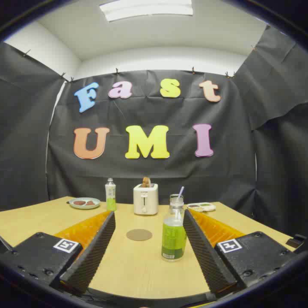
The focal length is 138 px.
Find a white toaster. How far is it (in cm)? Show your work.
Location: (145, 200)
Endpoints: (133, 199), (158, 199)
Span in pixels = 158 - 133 = 25 px
Actual span ≈ 12.5 cm
Depth = focal length × actual span / span in pixels = 138 × 12.5 / 25 = 69.0 cm
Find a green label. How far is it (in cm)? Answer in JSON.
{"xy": [174, 234], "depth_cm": 24.8}
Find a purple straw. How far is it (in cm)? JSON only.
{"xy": [181, 191], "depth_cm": 79.2}
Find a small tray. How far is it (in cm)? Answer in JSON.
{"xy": [201, 208], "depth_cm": 66.4}
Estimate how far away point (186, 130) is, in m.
1.041
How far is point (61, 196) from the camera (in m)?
0.964
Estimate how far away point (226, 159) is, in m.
0.947
